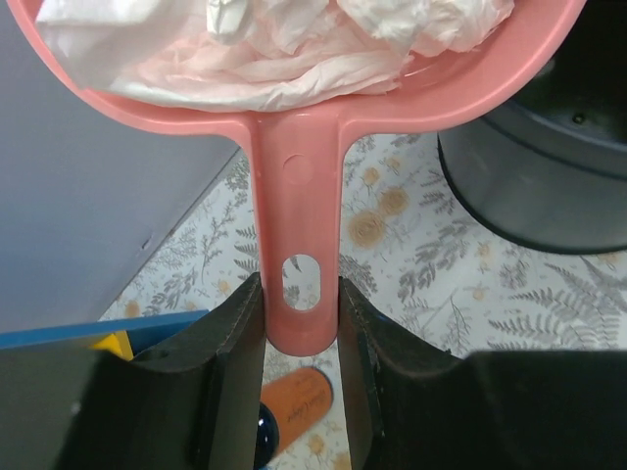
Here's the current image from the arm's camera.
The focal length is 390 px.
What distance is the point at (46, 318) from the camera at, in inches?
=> 20.1 inches
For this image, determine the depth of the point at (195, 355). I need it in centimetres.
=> 7.4 centimetres
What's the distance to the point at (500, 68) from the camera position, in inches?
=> 3.9 inches
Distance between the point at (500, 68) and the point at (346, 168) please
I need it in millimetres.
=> 332 millimetres
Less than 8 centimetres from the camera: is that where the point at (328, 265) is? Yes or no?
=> No
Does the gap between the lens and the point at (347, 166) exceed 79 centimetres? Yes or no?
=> No
